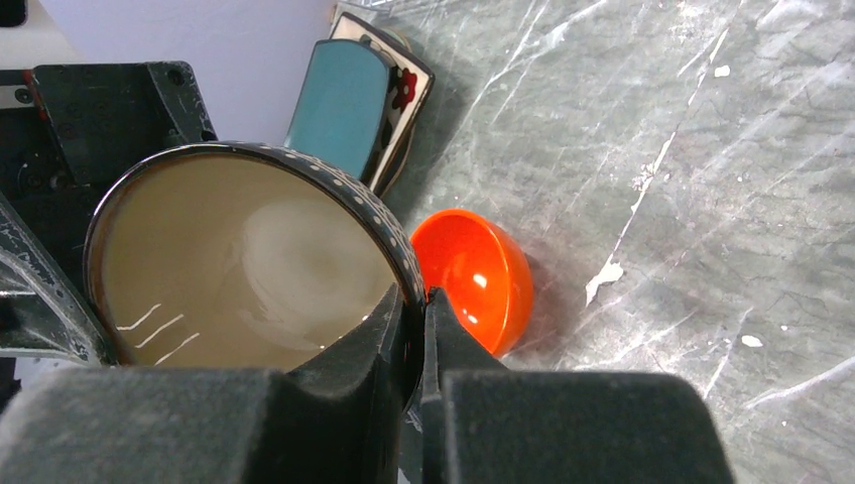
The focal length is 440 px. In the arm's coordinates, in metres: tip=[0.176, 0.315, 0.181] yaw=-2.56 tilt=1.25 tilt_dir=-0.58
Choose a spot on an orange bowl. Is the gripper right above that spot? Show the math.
Orange bowl: pixel (473, 262)
Spot straight below the gripper: (646, 305)
Gap right in the picture ≈ -0.106 m
Gap up in the picture ≈ 0.033 m
Picture right, in the arm's axes = (cos(yaw), sin(yaw)) = (cos(-2.56), sin(-2.56)) = (-0.836, -0.549)
Picture up, in the arm's axes = (-sin(yaw), cos(yaw)) = (0.549, -0.836)
Move = gap right · picture right + gap up · picture up = -0.106 · (-0.836, -0.549) + 0.033 · (0.549, -0.836) = (0.107, 0.031) m
Target = tip + move = (0.176, 0.315) + (0.107, 0.031) = (0.283, 0.346) m
Length of the move = √(0.107² + 0.031²) = 0.111 m
Lined up (within 0.02 m)? 0.111 ≥ 0.02, so no
